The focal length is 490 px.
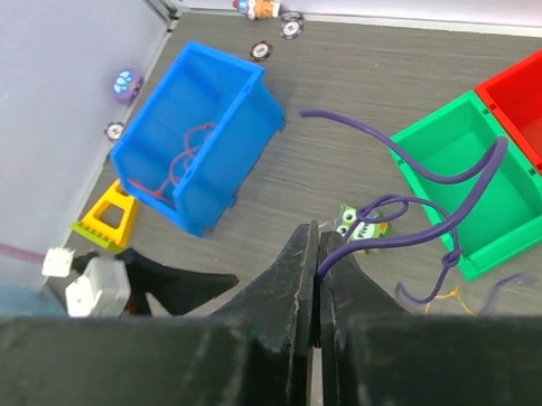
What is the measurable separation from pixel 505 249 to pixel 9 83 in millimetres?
748

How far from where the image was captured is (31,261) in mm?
839

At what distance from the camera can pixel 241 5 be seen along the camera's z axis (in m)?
0.82

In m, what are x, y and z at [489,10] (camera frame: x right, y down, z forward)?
(0.303, -0.267, 0.627)

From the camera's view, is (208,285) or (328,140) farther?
(328,140)

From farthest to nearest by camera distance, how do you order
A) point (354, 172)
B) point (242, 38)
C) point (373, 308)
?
1. point (242, 38)
2. point (354, 172)
3. point (373, 308)

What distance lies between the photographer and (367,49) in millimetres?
714

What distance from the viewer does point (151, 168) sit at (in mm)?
760

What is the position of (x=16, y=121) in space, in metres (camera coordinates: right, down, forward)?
(-0.397, -0.130, 0.805)

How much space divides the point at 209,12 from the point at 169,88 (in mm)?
259

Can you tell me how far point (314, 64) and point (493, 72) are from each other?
10.64 inches

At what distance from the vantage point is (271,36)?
0.81 m

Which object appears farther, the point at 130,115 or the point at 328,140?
the point at 130,115

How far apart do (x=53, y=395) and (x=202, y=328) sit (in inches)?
0.40

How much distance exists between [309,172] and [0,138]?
48.4 centimetres

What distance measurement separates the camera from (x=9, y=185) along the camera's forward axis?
82.2 centimetres

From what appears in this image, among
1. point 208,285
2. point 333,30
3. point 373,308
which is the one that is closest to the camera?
point 373,308

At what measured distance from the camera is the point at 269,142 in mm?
734

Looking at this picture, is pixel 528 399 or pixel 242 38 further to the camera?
pixel 242 38

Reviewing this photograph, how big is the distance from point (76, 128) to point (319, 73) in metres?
0.45

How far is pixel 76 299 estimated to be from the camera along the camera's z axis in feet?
1.25

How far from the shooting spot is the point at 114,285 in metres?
0.39

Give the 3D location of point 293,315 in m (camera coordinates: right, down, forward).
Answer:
(0.004, 0.018, 0.080)
